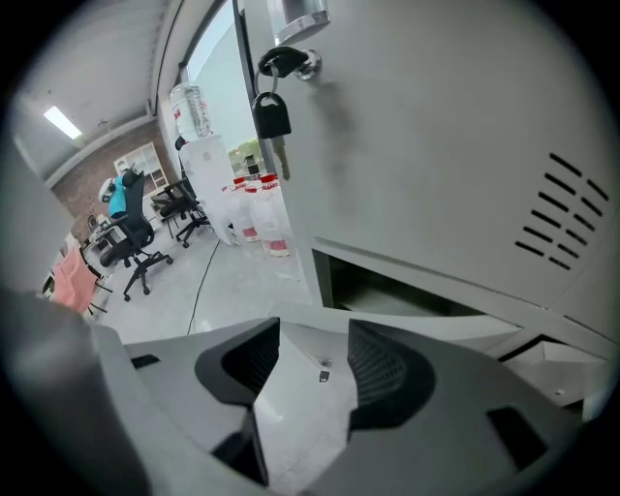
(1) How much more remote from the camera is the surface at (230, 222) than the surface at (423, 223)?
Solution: about 957 mm
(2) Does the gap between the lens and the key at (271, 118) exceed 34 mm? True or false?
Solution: true
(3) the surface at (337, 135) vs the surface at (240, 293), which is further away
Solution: the surface at (240, 293)
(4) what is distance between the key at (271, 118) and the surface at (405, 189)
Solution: about 87 mm
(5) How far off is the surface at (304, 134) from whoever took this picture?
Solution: about 91 mm
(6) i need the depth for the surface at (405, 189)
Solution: about 77 mm
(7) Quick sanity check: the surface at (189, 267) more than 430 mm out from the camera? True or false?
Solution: true
